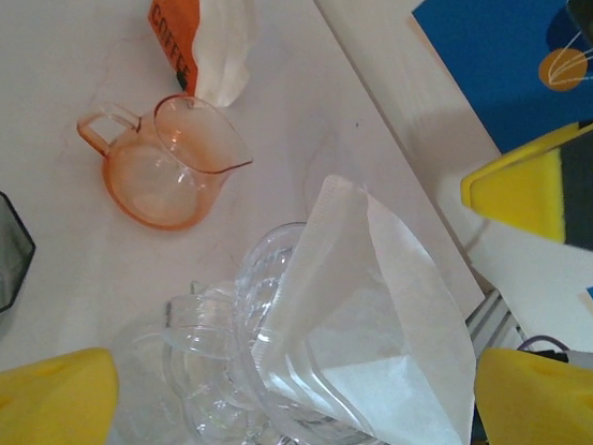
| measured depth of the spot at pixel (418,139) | 31.0 inches |
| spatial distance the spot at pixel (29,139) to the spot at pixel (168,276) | 6.1 inches |
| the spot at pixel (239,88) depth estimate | 18.9 inches |
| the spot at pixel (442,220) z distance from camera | 30.5 inches |
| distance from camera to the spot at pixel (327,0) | 32.7 inches |
